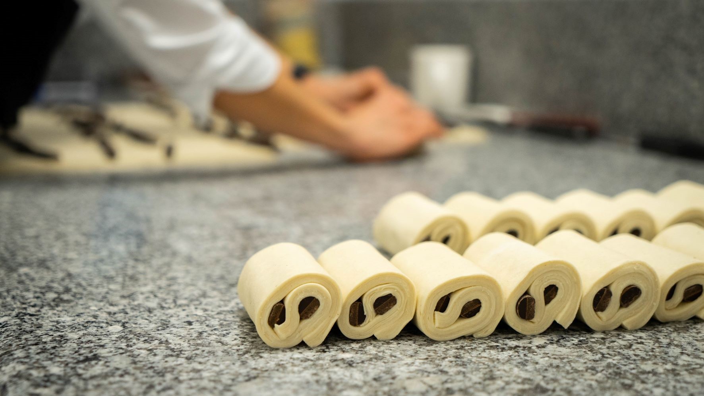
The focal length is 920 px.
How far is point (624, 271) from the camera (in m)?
0.74
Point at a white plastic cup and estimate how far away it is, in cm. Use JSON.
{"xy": [441, 75], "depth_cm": 153.6}
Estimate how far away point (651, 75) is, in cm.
122.5
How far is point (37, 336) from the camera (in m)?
0.75
